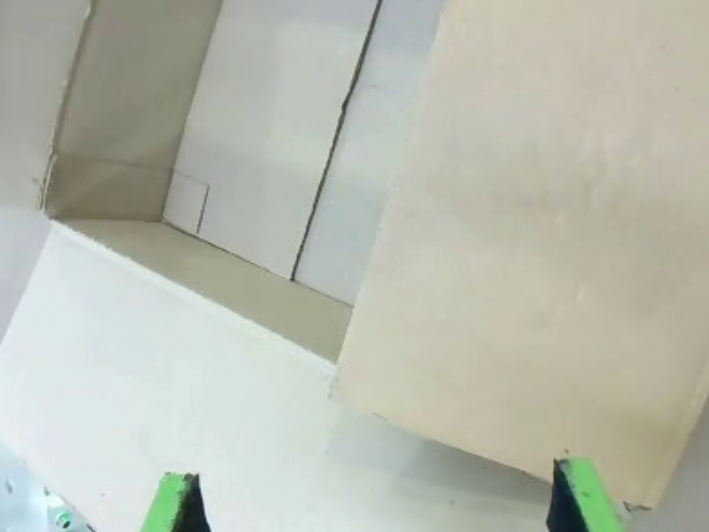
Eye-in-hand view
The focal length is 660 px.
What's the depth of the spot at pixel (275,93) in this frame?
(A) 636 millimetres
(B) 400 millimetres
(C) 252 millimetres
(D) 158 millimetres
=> (B) 400 millimetres
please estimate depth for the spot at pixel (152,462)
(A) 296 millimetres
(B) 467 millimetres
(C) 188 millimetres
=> (A) 296 millimetres
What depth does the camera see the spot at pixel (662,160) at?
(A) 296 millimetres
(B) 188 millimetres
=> (B) 188 millimetres
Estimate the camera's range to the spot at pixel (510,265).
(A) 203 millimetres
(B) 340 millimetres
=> (A) 203 millimetres
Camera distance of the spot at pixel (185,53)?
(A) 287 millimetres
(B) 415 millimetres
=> (B) 415 millimetres
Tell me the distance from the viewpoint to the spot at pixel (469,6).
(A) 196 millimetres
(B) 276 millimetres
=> (A) 196 millimetres
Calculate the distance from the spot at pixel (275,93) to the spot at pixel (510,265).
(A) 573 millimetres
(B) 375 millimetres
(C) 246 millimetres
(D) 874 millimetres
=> (C) 246 millimetres
